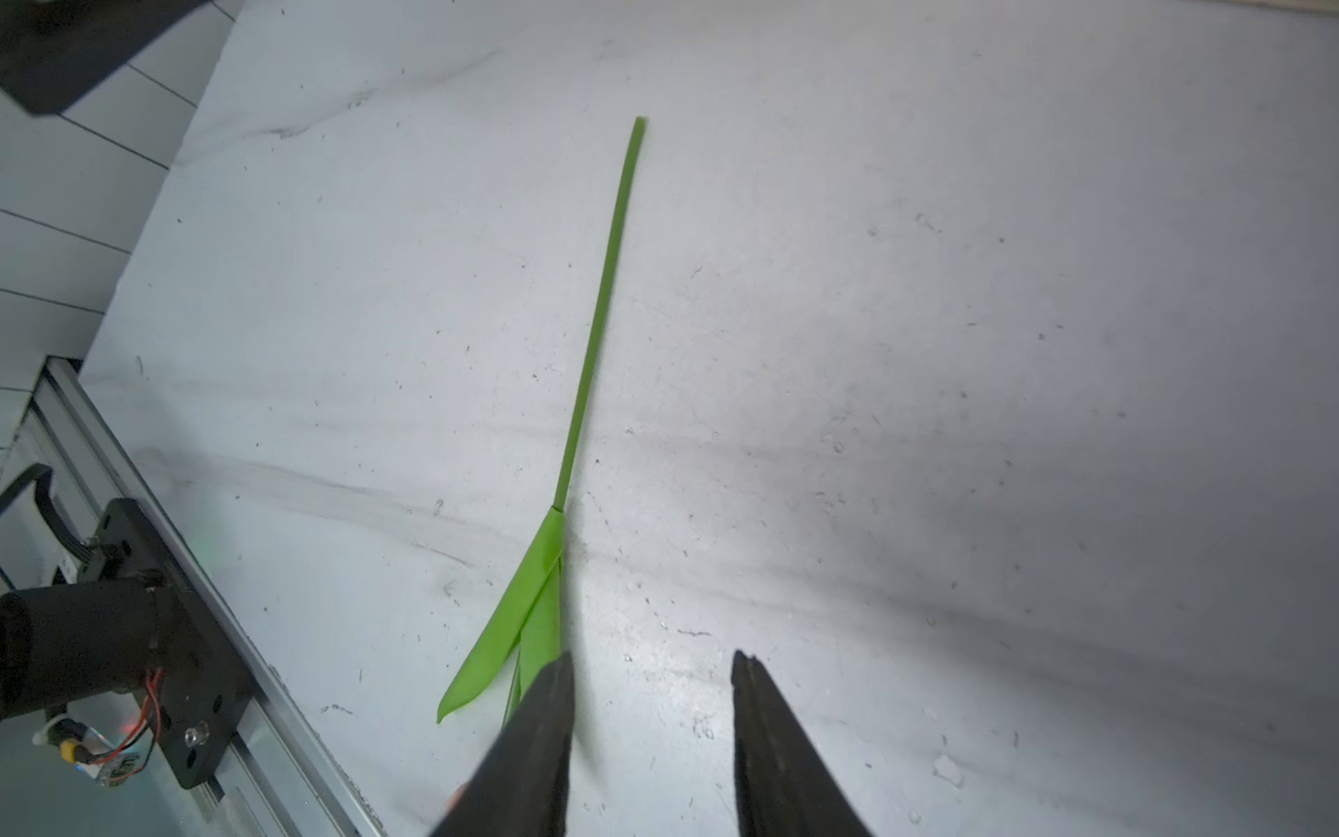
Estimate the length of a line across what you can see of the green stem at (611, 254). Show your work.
Physical span ~ 18.4 cm
Opposite edges: (559, 510), (640, 117)
Span in the image = sqrt((640 - 559)**2 + (510 - 117)**2) = 401 px
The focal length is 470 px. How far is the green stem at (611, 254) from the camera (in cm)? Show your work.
Depth = focal length * physical span / span in the image = 470 * 18.4 / 401 = 21.6 cm
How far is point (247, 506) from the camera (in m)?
0.298
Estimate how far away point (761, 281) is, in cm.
19.8
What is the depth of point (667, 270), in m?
0.215
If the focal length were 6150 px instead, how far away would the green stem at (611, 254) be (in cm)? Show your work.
Depth = focal length * physical span / span in the image = 6150 * 18.4 / 401 = 282.2 cm
